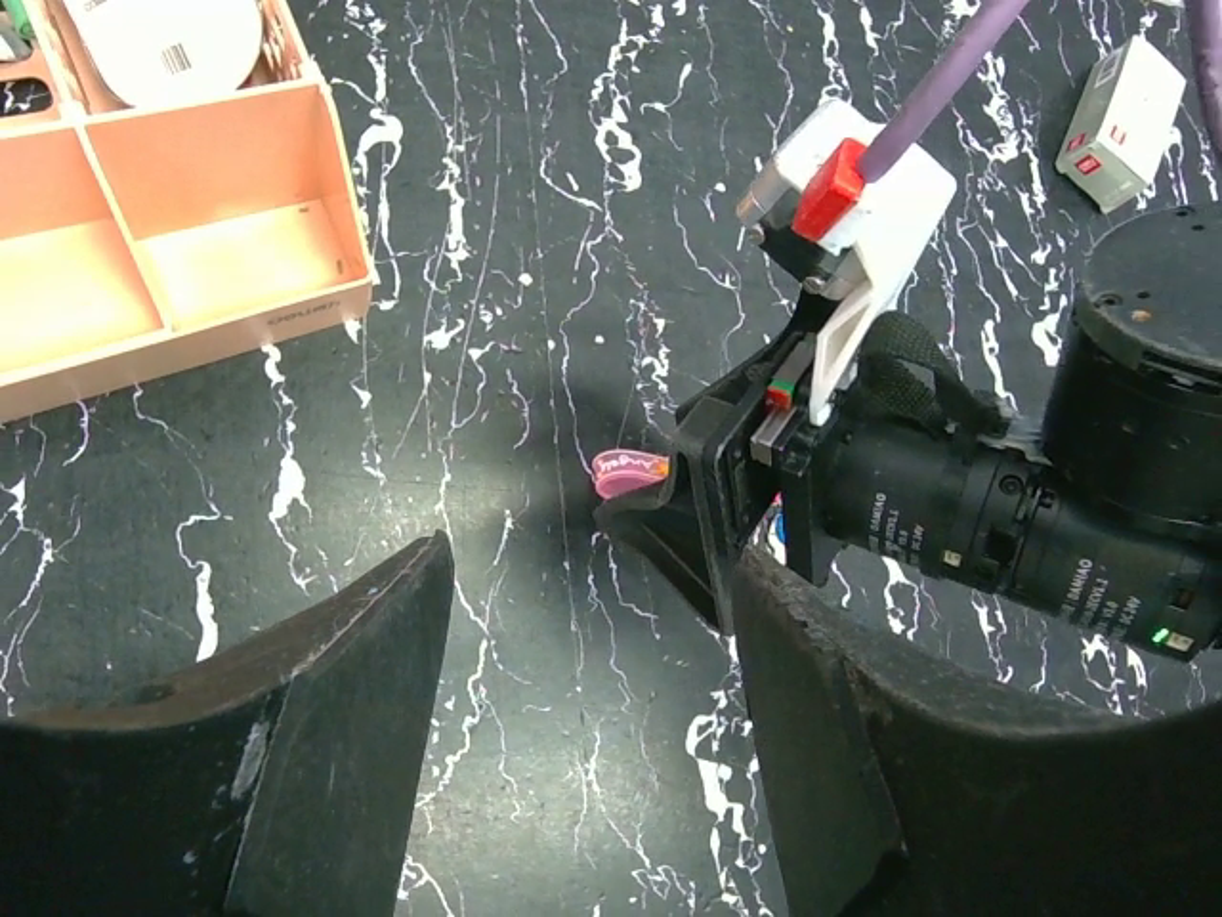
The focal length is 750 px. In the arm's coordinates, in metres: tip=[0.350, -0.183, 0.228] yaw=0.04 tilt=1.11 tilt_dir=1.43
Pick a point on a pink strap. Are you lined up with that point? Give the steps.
Pink strap: at (621, 469)
Spot straight below the gripper: (435, 591)
Offset right in the image ≈ 0.083 m
Offset up in the image ≈ 0.059 m
Image right, in the arm's axes = (cos(yaw), sin(yaw)) = (cos(0.04), sin(0.04)) = (0.999, 0.040)
Image up, in the arm's axes = (-sin(yaw), cos(yaw)) = (-0.040, 0.999)
Move = offset right × image right + offset up × image up = 0.083 × (0.999, 0.040) + 0.059 × (-0.040, 0.999) = (0.081, 0.062) m
New position = tip + move = (0.350, -0.183) + (0.081, 0.062) = (0.431, -0.121) m
Length of the move = √(0.081² + 0.062²) = 0.102 m
Lined up (within 0.02 m)? 0.102 ≥ 0.02, so no
